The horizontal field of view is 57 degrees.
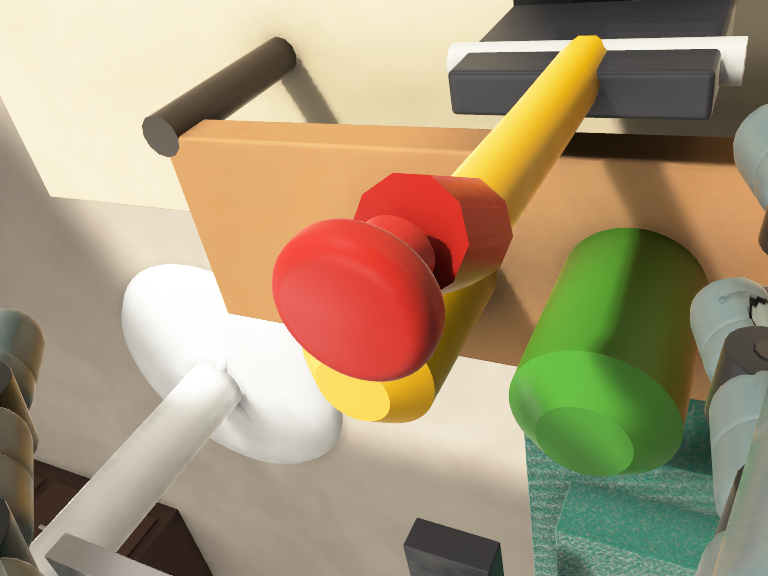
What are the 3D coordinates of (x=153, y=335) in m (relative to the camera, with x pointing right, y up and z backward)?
(-0.735, -0.151, -2.266)

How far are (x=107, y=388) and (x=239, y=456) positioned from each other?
23.83 inches

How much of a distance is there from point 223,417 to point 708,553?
86.11 inches

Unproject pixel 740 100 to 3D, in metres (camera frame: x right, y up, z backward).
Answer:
(0.177, 0.093, -0.354)

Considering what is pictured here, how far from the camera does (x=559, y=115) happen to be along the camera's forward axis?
0.668ft

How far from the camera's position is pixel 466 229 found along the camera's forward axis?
0.135 m

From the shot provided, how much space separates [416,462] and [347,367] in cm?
209.7

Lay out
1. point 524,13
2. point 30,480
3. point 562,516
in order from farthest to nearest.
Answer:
point 562,516, point 524,13, point 30,480

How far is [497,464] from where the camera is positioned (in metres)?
1.993

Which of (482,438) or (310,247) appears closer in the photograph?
(310,247)

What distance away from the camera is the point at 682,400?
23.6 centimetres

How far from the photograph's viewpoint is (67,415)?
10.129 feet

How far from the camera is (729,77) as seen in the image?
23.6 centimetres

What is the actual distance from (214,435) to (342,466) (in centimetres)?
48.5

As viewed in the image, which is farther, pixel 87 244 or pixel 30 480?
pixel 87 244

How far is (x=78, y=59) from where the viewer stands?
0.539m

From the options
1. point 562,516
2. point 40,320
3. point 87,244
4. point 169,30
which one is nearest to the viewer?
point 169,30

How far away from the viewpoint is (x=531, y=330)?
342 millimetres

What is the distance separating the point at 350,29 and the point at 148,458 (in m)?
1.768

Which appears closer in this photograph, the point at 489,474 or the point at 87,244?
the point at 489,474

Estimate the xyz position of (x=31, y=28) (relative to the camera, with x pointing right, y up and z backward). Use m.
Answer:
(-0.268, 0.197, -0.541)

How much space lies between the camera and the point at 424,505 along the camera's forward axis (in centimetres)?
228.1

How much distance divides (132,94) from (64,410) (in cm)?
287.9
